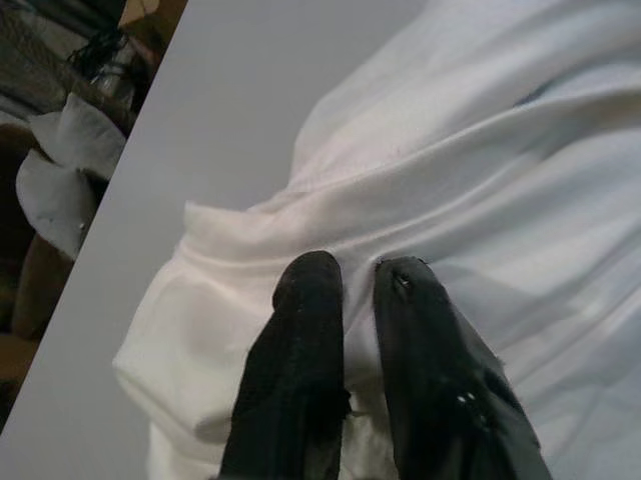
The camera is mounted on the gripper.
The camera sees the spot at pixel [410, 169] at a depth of ten centimetres.
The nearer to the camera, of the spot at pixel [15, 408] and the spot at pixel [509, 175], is the spot at pixel [509, 175].
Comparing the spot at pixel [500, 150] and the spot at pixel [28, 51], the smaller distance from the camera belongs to the spot at pixel [500, 150].
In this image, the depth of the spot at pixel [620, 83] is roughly nine centimetres.
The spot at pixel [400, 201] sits ten centimetres from the camera.
